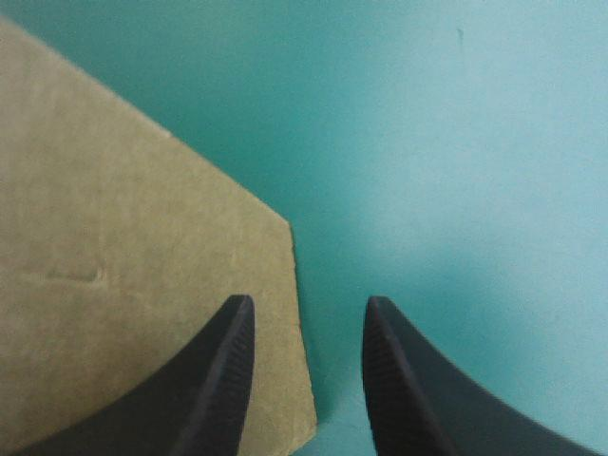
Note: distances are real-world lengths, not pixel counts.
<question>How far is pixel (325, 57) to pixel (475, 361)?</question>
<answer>about 17.1 centimetres</answer>
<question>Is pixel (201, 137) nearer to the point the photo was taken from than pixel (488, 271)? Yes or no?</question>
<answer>no</answer>
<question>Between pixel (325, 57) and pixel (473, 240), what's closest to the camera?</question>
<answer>pixel (473, 240)</answer>
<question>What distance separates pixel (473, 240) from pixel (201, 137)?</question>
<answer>about 15.8 centimetres</answer>
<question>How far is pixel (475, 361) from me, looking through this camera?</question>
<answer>about 21.6 centimetres</answer>
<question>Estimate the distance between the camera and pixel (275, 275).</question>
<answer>about 21.2 centimetres</answer>
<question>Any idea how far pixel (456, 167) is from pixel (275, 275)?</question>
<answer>about 10.2 centimetres</answer>
